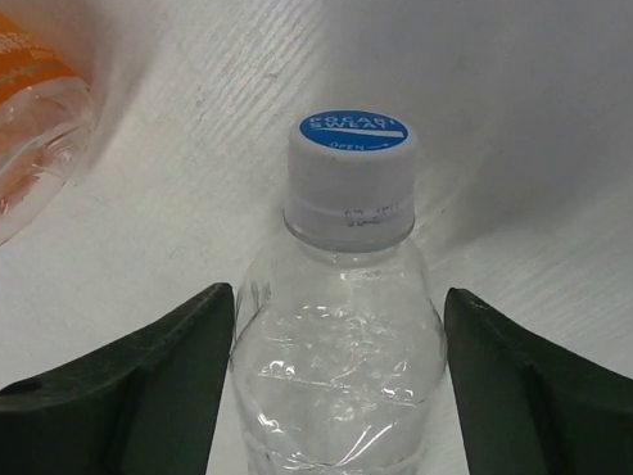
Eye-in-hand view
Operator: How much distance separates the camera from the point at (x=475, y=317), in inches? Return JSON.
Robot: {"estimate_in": 4.5}
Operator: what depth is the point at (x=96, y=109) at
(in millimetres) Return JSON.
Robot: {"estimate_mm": 161}
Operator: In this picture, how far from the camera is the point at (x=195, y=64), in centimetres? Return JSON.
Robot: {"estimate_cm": 14.5}
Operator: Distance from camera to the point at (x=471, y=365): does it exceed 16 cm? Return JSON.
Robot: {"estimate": false}
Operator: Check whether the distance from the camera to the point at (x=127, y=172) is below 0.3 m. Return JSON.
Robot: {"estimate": true}
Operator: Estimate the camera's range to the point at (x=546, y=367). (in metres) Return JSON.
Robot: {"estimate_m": 0.084}
